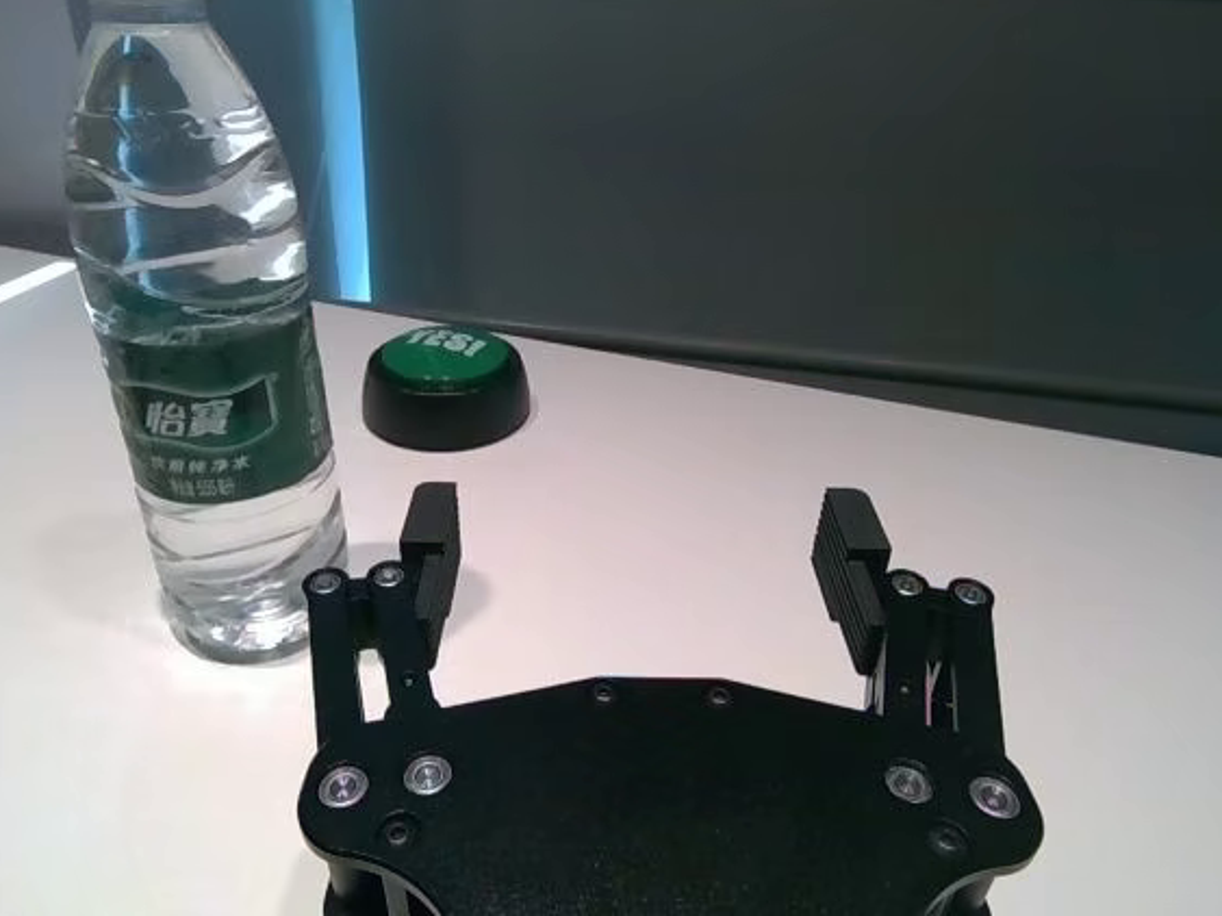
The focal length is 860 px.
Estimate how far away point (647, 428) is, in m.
0.44
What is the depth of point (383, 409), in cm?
41.5
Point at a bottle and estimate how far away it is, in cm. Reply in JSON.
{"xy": [189, 244], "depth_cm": 22.3}
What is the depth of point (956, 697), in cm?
12.7
